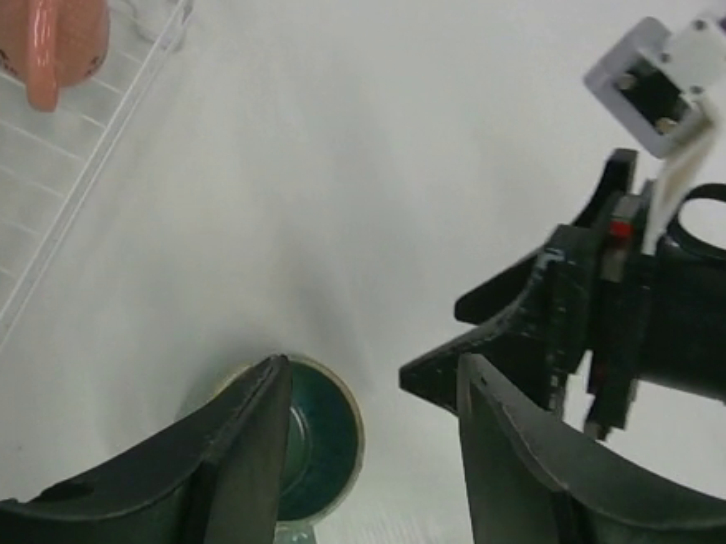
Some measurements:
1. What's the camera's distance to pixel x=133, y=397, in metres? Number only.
0.396
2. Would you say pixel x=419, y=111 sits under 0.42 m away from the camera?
no
